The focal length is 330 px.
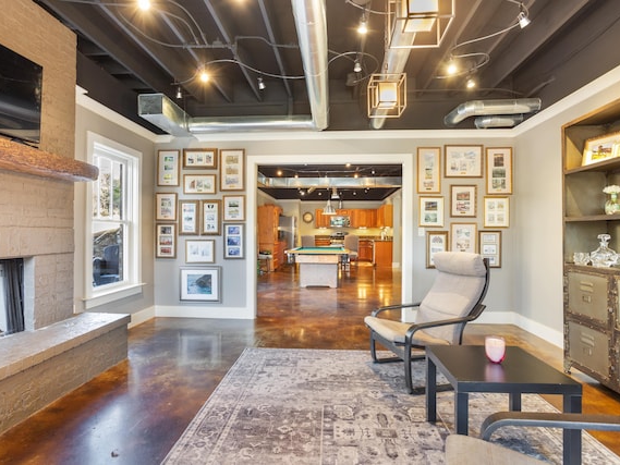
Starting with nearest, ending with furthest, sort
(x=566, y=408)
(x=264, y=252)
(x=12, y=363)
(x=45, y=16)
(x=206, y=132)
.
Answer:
(x=566, y=408) < (x=12, y=363) < (x=45, y=16) < (x=206, y=132) < (x=264, y=252)

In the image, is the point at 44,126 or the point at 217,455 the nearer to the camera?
the point at 217,455

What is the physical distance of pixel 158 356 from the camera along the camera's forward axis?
312 centimetres

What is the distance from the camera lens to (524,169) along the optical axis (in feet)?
13.5

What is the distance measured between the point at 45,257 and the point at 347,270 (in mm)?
8172

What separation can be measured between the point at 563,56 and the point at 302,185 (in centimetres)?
580

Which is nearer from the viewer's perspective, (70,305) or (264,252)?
(70,305)

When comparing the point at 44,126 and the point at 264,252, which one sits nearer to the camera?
the point at 44,126

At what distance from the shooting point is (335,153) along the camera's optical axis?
444 cm

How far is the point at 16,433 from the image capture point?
1920 millimetres

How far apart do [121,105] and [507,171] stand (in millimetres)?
4843

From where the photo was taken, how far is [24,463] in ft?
5.53

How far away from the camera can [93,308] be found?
11.1 ft

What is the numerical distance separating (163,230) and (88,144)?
1572mm

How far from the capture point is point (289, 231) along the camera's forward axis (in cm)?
1209

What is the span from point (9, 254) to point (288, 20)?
2.83 meters

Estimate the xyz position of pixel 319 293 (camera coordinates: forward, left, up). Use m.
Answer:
(6.50, -0.19, -1.21)

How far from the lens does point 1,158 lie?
6.57 feet

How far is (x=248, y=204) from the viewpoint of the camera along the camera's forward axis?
178 inches

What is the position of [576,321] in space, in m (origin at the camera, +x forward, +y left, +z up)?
(2.62, -2.14, -0.71)

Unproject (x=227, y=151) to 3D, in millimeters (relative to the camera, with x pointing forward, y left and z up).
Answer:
(4501, 1143, 1113)

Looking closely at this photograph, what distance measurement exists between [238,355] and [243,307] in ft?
4.62

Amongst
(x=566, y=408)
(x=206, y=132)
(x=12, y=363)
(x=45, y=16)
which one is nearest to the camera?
(x=566, y=408)
